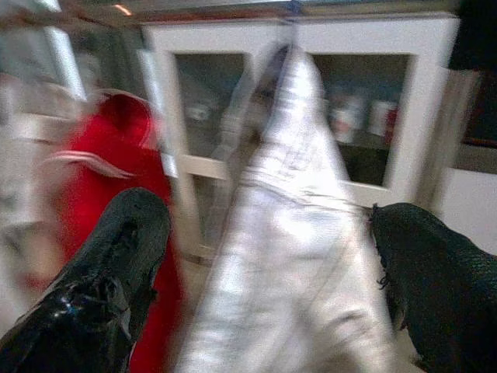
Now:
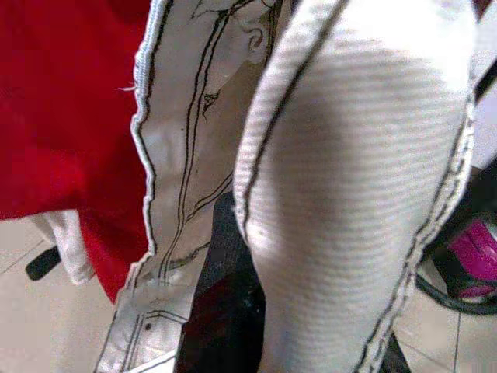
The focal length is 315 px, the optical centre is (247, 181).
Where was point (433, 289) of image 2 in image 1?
out of view
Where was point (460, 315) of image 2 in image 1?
out of view
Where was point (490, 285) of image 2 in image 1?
out of view
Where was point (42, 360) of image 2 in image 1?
out of view
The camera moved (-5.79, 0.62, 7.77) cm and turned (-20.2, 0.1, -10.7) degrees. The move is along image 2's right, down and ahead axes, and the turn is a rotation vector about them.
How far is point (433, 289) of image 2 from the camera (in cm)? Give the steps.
In image 1: out of view, so can't triangulate
Depth ≈ 87.3 cm
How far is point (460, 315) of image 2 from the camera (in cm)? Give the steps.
In image 1: out of view, so can't triangulate
Depth ≈ 85.2 cm
